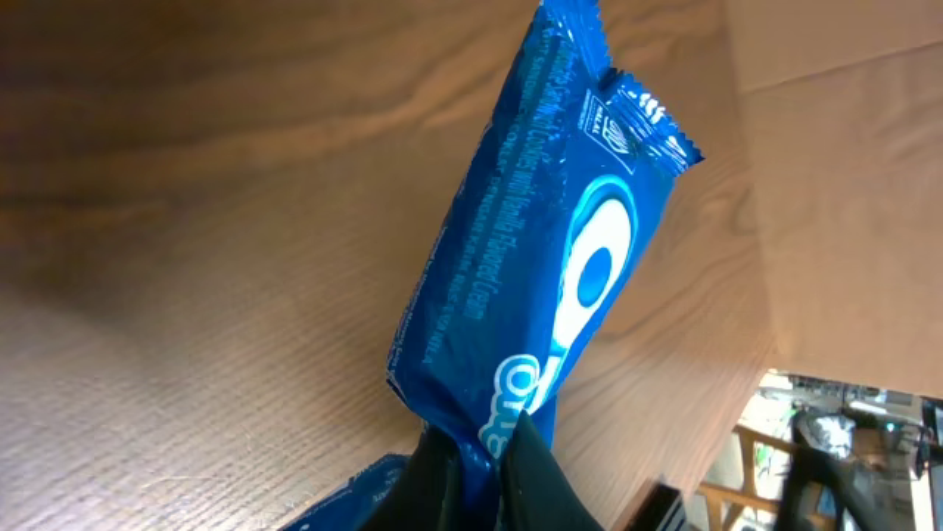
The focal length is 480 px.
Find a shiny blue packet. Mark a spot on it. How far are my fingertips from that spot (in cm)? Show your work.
Where the fingertips would meet: at (470, 436), depth ≈ 9.5 cm
Shiny blue packet: at (584, 155), depth ≈ 8.5 cm
Ahead = object depth − fingertip depth = 8.5 − 9.5 = -1.0 cm
Right of the fingertips ≈ 2.0 cm
Down from the fingertips ≈ -5.4 cm
Distance = √(ahead² + right² + down²) = √((-1.0)² + 2.0² + (-5.4)²) = 5.8 cm
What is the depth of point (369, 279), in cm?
25.8
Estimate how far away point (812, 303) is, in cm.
68.6
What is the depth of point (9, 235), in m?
0.16
